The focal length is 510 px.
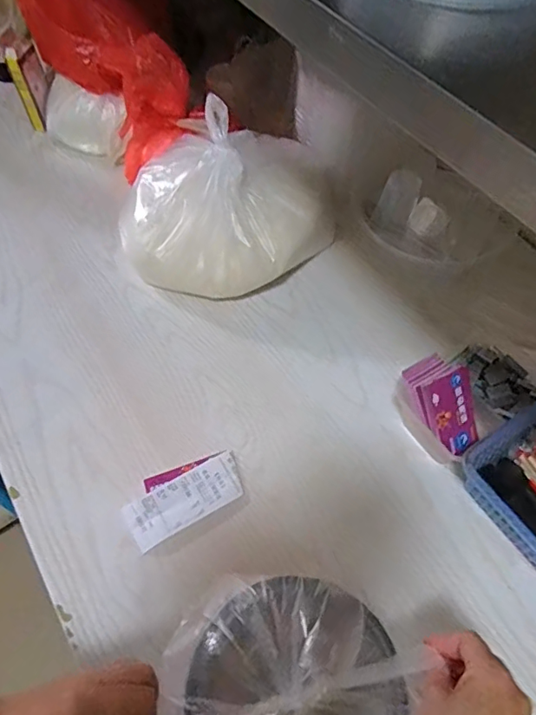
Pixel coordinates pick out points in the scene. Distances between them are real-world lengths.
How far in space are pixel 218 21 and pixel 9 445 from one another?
2.197ft

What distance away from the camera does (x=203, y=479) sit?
56.7 cm

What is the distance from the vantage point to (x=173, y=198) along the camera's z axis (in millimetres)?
645

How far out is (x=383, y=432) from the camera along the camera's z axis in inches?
23.64

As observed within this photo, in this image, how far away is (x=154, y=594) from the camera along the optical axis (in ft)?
1.66

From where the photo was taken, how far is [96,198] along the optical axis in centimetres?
78.1

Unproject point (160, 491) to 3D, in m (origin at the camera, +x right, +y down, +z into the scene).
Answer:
(-0.118, 0.147, 0.558)

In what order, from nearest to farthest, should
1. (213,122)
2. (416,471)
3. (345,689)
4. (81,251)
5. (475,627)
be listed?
(345,689)
(475,627)
(416,471)
(213,122)
(81,251)

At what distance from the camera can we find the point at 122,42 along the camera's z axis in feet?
2.44

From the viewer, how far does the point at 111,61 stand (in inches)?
28.64

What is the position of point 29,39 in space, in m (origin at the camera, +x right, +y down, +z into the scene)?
(-0.350, -0.468, 0.766)

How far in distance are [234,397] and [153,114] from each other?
43.5 centimetres

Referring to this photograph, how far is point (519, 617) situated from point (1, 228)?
32.19 inches

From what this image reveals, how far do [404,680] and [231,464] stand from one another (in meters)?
0.27

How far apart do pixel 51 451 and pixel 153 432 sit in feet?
0.38

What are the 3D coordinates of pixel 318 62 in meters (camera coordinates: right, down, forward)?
(0.064, -0.374, 0.654)

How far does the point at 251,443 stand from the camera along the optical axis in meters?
0.59

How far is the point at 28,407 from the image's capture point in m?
0.61

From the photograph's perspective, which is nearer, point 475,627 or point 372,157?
point 475,627

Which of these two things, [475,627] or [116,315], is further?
[116,315]

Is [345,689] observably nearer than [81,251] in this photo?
Yes

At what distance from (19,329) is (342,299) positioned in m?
0.43

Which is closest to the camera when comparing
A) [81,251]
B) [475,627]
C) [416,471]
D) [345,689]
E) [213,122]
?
[345,689]
